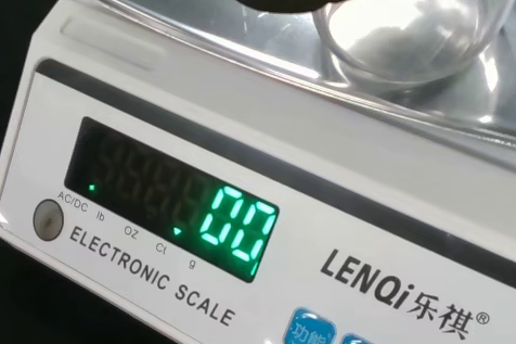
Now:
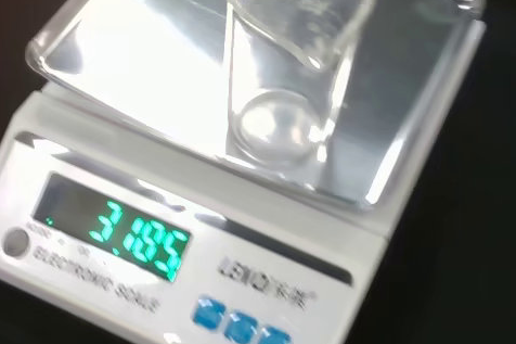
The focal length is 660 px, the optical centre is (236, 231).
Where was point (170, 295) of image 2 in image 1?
[250, 302]
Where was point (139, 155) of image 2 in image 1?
[202, 87]
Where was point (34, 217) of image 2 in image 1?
[68, 184]
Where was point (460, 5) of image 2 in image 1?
out of view
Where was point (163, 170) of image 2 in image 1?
[236, 109]
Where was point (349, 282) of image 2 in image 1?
out of view
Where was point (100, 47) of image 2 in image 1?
out of view
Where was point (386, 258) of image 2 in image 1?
out of view
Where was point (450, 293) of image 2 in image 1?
out of view
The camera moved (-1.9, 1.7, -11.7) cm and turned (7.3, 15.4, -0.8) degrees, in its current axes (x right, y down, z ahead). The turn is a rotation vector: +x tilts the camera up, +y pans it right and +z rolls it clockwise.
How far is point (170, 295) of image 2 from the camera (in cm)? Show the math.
Match in image 1: (250, 302)
Lens distortion: small
With the camera's turn undone = (250, 302) rotated by (-7.3, -15.4, 0.8) degrees = (65, 392)
Parallax in x = 65 - 170 = -105 px
Pixels from centre = 65 - 236 = -171 px
Depth = (focal length * move right - pixels from centre * move ahead) / parallax = (660 * (-1.9) - (-171) * (-11.7)) / (-105) = (-1254 - 2000.7) / (-105) = -3254.7 / (-105) = 31.0 cm
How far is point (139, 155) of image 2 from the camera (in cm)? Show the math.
Match in image 1: (202, 87)
Lens distortion: small
With the camera's turn undone = (202, 87) rotated by (-7.3, -15.4, 0.8) degrees = (21, 167)
Parallax in x = 21 - 139 = -118 px
Pixels from centre = 21 - 236 = -215 px
Depth = (focal length * move right - pixels from centre * move ahead) / parallax = (660 * (-1.9) - (-215) * (-11.7)) / (-118) = (-1254 - 2515.5) / (-118) = -3769.5 / (-118) = 31.9 cm
